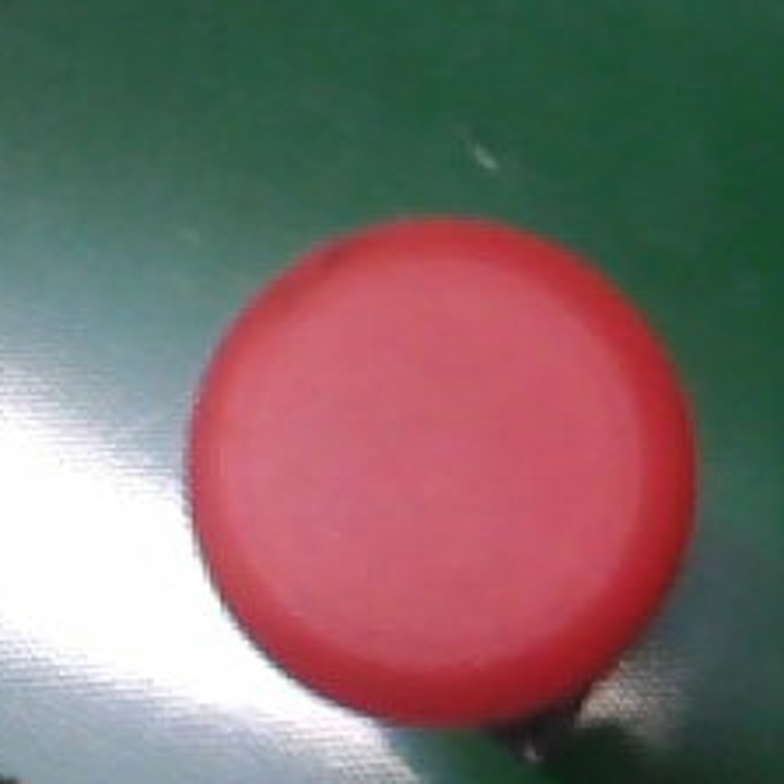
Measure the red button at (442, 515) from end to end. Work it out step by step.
Real span ≈ 3.1 cm
Edges: (442, 218), (442, 722)
Span in pixels = 722 - 218 = 504 px
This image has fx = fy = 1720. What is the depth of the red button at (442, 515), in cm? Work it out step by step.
Depth = focal length × real span / span in pixels = 1720 × 3.1 / 504 = 10.6 cm
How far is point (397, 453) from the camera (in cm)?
10.2
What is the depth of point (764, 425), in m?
0.20
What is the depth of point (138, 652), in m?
0.20
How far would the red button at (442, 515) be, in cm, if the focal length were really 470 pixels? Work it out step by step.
Depth = focal length × real span / span in pixels = 470 × 3.1 / 504 = 2.9 cm
